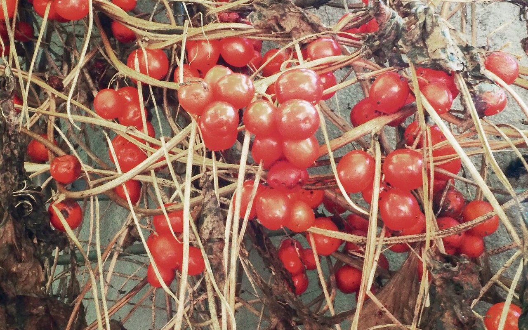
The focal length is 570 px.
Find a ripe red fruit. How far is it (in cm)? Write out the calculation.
Pixel: (299, 86)
Endpoints: (275, 86), (321, 86)
Span in the image = 321 − 275 = 46 px
True span ≈ 1.2 cm
Distance from the camera = focal length × true span / span in the image = 570 × 1.2 / 46 = 14.9 cm
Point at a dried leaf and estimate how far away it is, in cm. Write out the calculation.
Pixel: (452, 293)
Endpoints: (449, 329), (456, 255)
Span in the image = √((456 − 449)² + (329 − 255)²) = 74 px
True span ≈ 2.0 cm
Distance from the camera = focal length × true span / span in the image = 570 × 2.0 / 74 = 15.4 cm
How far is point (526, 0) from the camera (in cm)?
16.7
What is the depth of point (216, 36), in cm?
17.8
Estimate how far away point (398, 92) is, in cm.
15.4
